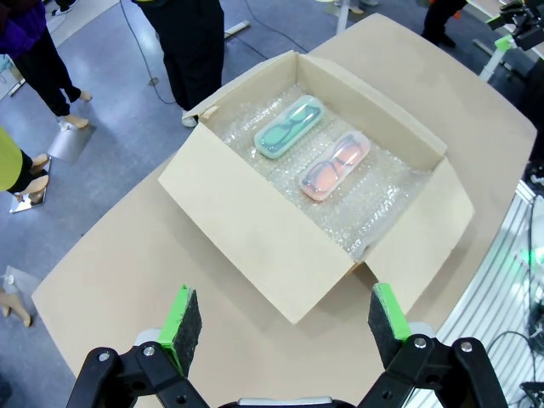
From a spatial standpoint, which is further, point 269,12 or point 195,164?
point 269,12

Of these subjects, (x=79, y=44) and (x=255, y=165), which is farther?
(x=79, y=44)

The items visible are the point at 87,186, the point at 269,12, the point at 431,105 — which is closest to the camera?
the point at 431,105

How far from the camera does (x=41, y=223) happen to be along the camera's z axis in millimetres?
1516

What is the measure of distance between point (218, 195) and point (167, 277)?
0.175 metres

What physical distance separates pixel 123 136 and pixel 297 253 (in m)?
1.689

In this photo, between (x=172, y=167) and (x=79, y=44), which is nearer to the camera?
(x=172, y=167)

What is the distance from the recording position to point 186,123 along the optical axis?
1685 millimetres

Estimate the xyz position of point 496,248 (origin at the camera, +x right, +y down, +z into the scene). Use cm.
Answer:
(57.6, 10.2, 64.0)

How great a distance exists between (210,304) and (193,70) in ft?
3.172

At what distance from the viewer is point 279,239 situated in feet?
1.467

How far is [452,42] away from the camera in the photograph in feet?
6.317

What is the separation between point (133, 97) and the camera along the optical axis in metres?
1.849

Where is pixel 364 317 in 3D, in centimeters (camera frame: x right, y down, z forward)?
(15.5, 18.3, 48.3)

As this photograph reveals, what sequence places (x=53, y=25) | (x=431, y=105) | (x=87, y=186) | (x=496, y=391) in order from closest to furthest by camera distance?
(x=496, y=391) → (x=431, y=105) → (x=87, y=186) → (x=53, y=25)

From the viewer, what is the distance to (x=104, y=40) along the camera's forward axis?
2.150 metres

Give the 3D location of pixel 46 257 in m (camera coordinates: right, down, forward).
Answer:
(-1.310, 0.285, 1.437)

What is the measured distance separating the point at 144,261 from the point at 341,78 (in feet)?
1.652

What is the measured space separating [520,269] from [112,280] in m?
0.964

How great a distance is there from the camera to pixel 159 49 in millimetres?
2017

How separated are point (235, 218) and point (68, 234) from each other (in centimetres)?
150.5

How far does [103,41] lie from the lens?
214.6 centimetres

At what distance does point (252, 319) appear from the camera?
489 mm
